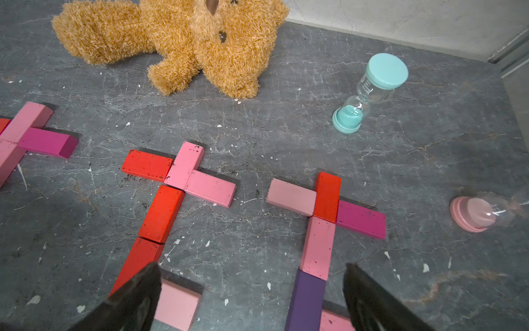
Along the gripper's forward direction, how far do the fingertips have left to the teddy bear seen at 215,37?
a. 55.6 cm
b. 35.1 cm
c. 22.1 cm
d. 88.0 cm
c. 22.1 cm
how far forward along the gripper's axis is the purple block seen at 304,319 relative to the finger tips
a. 2.0 cm
b. 0.9 cm
c. 4.4 cm
c. 4.4 cm
What distance along the pointing axis separates the jaws from the pink stem block seen at 43,141?
a. 17.2 cm
b. 11.3 cm
a. 17.2 cm
hmm, the teddy bear seen at 215,37... left of my hand or right?
a. right
b. left
b. left
How far should you strafe to line up with the pink stem block seen at 43,141?
a. 28.8 cm to the left
b. 28.8 cm to the right
a. 28.8 cm to the left
hmm, the purple block seen at 304,319... left of my hand or right?
a. left
b. right
b. right
If the hand keeps moving straight where it points, how far until the fingertips are level with the pink foot block seen at 291,197?
a. 6.1 cm
b. 29.4 cm
c. 13.3 cm
c. 13.3 cm
Within 3 cm, is the end effector aimed at the pink foot block seen at 291,197?
a. No
b. Yes
a. No
